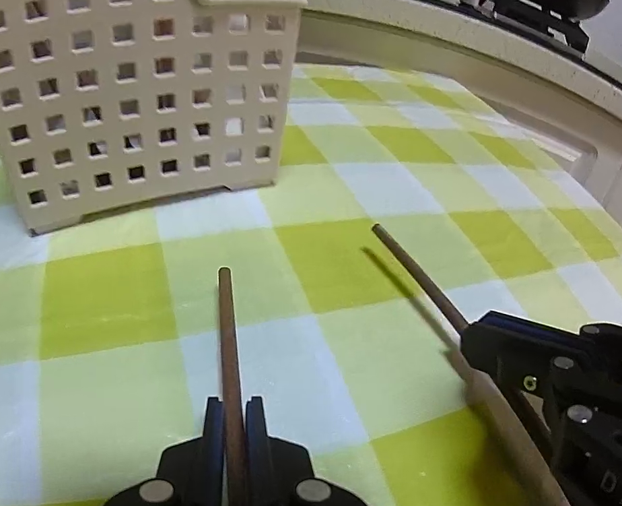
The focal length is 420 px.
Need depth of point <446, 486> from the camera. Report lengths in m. About 0.125 m.
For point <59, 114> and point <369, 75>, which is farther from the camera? The more distant is point <369, 75>.
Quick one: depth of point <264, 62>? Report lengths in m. About 0.184 m from the camera.
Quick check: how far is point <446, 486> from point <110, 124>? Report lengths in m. roughly 0.199 m
